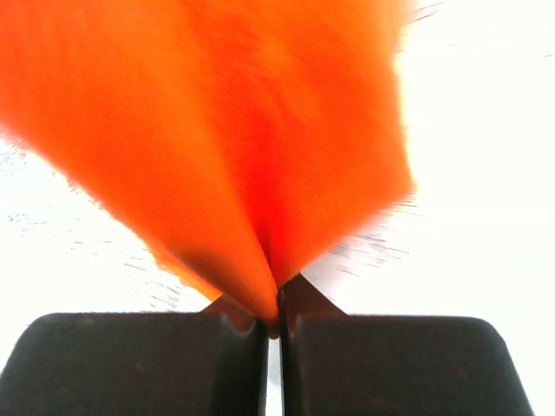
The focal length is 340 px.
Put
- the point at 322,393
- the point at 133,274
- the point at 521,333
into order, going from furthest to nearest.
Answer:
the point at 133,274 > the point at 521,333 > the point at 322,393

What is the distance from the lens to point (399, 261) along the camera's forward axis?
15.3 centimetres

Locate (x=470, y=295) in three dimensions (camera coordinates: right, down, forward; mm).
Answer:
(81, 35, 143)

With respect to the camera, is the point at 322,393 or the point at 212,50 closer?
the point at 322,393

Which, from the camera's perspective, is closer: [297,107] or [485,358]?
[485,358]

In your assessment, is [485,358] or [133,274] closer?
[485,358]

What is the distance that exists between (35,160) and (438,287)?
257 mm

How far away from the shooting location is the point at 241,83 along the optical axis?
14.8cm

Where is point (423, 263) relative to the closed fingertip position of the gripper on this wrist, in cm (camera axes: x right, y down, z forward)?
(6.6, 0.4, 0.0)

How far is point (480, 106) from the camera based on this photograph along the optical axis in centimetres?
15.3

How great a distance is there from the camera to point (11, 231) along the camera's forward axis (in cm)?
22.4

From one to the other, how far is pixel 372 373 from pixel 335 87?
0.452ft

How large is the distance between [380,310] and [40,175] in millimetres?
228

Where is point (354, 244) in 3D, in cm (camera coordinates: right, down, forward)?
(3.6, 1.5, 15.9)

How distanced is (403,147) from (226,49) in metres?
0.091

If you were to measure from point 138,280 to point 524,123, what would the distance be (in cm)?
20.6

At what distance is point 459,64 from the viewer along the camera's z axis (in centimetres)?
15.9

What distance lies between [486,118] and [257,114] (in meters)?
0.102

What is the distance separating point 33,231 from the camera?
0.219 m

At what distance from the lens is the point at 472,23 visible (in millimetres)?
160

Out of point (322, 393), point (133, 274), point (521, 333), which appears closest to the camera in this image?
point (322, 393)

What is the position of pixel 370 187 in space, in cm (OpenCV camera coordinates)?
(4.2, -1.1, 15.3)

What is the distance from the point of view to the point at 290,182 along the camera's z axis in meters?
0.142

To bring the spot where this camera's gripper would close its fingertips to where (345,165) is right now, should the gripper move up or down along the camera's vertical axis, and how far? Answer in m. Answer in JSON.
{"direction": "up", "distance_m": 0.040}

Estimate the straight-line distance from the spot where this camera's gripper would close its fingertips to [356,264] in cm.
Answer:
3.9

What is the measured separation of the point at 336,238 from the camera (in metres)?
0.152

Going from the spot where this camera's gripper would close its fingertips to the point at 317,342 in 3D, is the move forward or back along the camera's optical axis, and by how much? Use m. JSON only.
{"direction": "back", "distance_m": 0.117}
